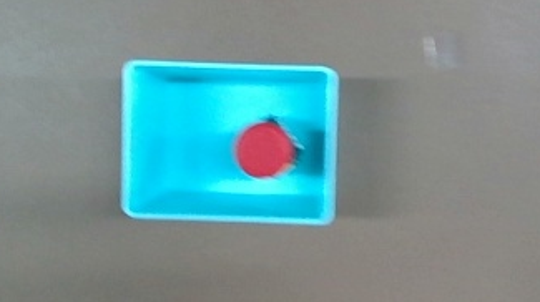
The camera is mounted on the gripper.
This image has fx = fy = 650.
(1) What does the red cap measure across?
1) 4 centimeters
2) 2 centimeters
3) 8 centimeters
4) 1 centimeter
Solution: 1
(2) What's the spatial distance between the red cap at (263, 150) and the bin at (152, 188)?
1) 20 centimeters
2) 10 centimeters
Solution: 2
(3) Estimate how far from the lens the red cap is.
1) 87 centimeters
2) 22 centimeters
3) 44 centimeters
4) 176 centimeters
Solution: 3
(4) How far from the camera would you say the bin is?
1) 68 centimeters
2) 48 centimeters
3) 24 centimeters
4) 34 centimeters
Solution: 2
